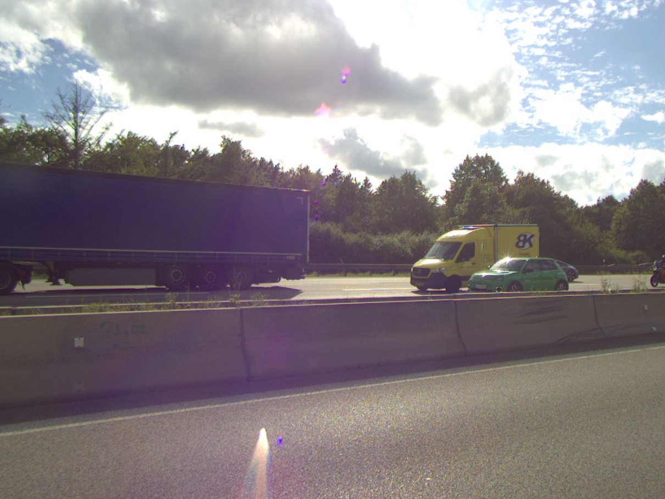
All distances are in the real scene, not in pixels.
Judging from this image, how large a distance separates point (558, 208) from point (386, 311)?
59.2m

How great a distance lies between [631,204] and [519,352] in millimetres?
69600

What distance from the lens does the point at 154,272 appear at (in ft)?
62.8

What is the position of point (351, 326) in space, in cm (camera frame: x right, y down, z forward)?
(24, 99, 722)

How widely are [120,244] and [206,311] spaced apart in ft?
44.8

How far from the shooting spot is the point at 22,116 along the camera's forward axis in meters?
45.4

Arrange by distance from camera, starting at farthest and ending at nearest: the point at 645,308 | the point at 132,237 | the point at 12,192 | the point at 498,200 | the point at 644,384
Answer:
the point at 498,200 > the point at 132,237 > the point at 12,192 > the point at 645,308 > the point at 644,384

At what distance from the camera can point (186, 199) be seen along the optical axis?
19.8 m

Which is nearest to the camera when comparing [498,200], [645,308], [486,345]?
[486,345]

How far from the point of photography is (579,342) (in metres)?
9.22

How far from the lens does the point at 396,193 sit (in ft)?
251

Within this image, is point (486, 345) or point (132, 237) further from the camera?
point (132, 237)

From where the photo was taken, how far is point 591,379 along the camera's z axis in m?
6.54

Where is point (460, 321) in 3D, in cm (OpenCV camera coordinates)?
(194, 105, 837)

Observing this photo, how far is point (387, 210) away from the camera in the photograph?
77763mm

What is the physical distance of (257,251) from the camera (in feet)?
70.2

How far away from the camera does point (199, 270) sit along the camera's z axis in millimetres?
20111

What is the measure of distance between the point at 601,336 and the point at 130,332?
8.16 meters

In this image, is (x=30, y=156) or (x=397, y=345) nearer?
(x=397, y=345)

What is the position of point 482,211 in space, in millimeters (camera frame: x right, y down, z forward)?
(14306, -3532, 52635)

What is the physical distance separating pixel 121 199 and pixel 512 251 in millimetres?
16301

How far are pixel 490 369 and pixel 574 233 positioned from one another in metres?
56.8
